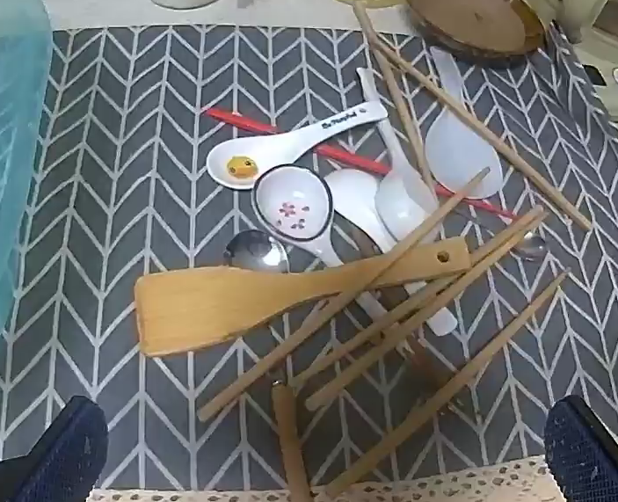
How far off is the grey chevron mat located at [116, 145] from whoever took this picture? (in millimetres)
359mm

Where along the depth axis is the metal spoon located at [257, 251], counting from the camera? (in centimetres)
32.8cm

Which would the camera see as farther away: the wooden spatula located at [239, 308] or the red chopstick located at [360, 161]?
the red chopstick

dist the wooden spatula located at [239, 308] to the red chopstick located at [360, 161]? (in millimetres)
137mm

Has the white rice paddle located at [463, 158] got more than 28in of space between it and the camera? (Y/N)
N

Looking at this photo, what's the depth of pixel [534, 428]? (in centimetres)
29.9cm

